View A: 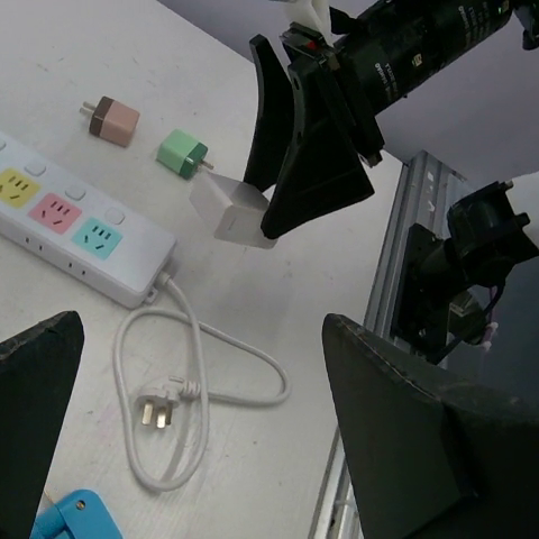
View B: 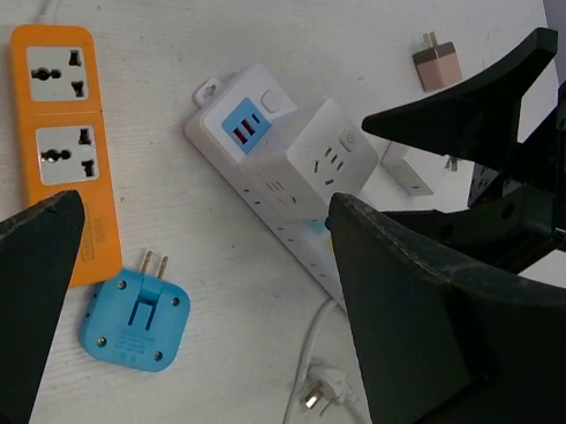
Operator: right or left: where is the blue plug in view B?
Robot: Left
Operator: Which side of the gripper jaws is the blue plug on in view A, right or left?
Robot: Left
